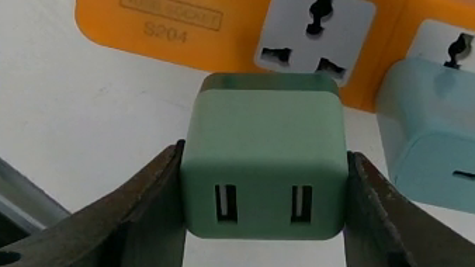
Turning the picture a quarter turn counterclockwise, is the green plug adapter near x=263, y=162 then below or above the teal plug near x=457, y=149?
Below
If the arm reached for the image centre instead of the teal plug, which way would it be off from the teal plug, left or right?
Left
